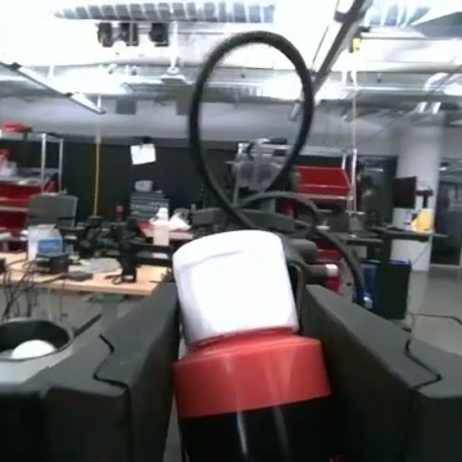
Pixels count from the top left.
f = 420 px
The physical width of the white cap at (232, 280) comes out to 1.0 in.
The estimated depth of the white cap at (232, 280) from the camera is 3.4 in.
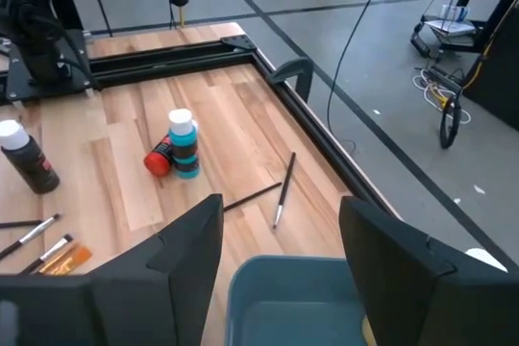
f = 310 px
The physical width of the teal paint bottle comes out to 1.2 in.
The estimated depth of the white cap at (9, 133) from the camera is 13.0 in.
